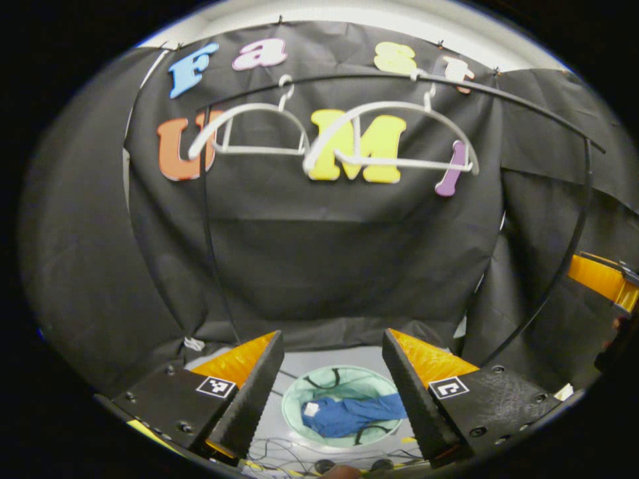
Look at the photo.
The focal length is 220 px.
In terms of depth, which comes first from the camera: point (239,205) or the grey floor at pixel (307,363)?
Answer:
Point (239,205)
Going by depth from the camera, is point (454,124) the nearer one relative to point (410,291)? Answer yes or no.
Answer:
Yes
depth of point (435,300)
A rough figure will do. Don't use digits.
Answer:
Eighty-two centimetres
What is the distance between the camera and point (343,132)? A rough figure will do. Don't use digits.
Answer:
Sixty-one centimetres
How far is it from the grey floor at pixel (307,363) over to point (454,124)? A rough figure will do. Don't use digits.
Answer:
One hundred thirty-six centimetres
How far away from the viewer does point (363,169) sit? A rough figure will do. Don't use digits.
Answer:
Sixty-six centimetres
How far from the camera would you say point (504,171) is? A rough figure will do. Don't use digits.
Answer:
Sixty-one centimetres
